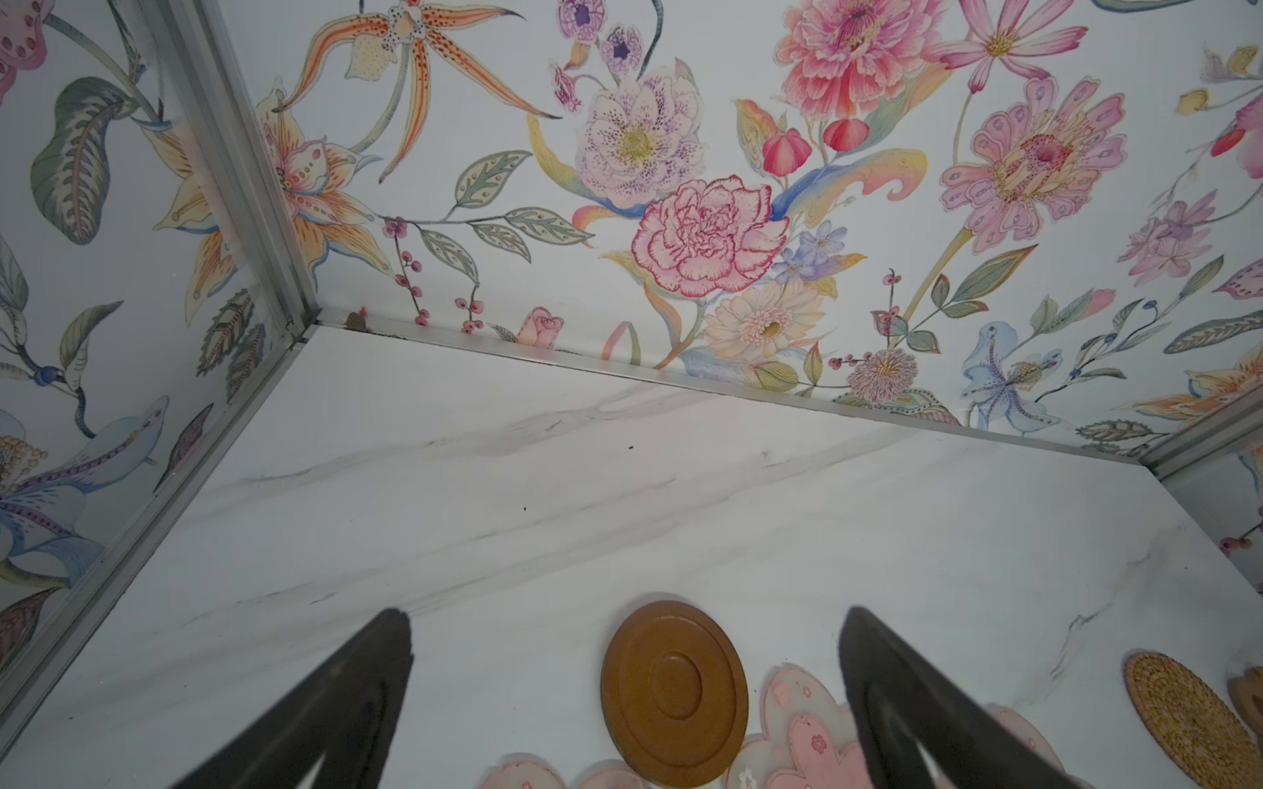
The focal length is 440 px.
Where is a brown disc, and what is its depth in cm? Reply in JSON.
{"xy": [673, 675], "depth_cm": 33.0}
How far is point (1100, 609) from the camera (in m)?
0.45
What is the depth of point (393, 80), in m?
0.38
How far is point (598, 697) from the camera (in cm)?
31.7
